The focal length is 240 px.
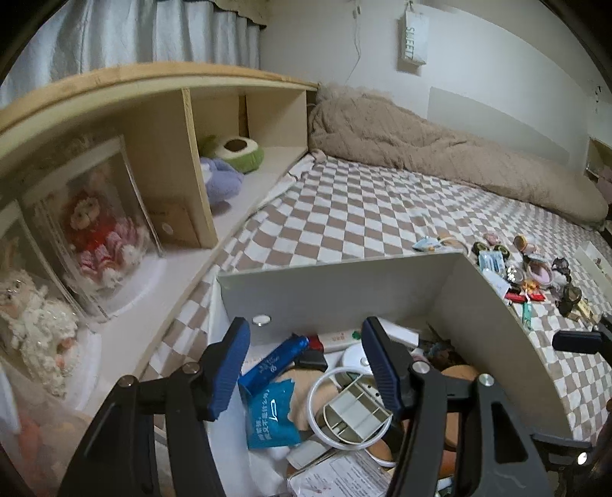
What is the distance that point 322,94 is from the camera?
0.897 m

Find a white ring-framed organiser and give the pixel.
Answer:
(356,413)

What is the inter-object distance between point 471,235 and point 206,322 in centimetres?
62.5

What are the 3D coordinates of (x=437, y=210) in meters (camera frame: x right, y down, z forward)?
(0.383, -0.150, 0.588)

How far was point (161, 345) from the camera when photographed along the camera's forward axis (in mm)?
244

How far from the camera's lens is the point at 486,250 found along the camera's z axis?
0.439 m

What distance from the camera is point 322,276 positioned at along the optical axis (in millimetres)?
210

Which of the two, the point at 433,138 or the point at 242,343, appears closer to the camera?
the point at 242,343

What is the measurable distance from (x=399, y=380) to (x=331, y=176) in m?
0.690

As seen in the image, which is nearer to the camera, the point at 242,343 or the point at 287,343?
the point at 242,343

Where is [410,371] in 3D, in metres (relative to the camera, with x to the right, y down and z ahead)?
(0.038, 0.039, 0.071)

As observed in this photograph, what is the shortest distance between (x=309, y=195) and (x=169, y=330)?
447 millimetres

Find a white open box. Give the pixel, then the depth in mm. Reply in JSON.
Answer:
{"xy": [344, 283], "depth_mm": 221}

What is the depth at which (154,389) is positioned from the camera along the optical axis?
0.208 feet

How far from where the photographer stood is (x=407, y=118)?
2.561 feet

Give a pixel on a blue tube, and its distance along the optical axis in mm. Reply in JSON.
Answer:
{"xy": [275, 361], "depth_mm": 215}

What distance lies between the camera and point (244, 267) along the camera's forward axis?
1.185 feet

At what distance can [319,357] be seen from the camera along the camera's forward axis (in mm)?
229

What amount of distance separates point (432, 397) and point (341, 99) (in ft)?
3.424

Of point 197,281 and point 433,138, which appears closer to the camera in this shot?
point 197,281

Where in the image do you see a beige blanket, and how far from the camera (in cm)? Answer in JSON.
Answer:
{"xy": [440, 153], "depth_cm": 78.7}
